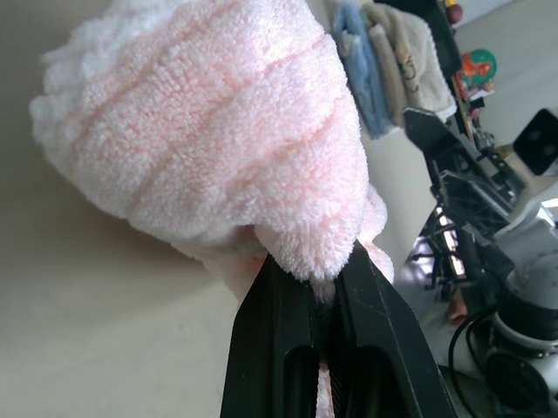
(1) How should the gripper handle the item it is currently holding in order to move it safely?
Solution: The gripper should maintain a firm hold on the bunched fabric and lift it slowly so that the loose folds do not slip or snag on nearby objects.
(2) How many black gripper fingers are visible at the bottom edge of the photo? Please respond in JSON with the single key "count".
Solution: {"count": 2}
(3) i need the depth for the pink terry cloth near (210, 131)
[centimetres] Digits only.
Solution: 6.1
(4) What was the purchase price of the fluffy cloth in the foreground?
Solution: The purchase price of the cloth cannot be determined from the photo.
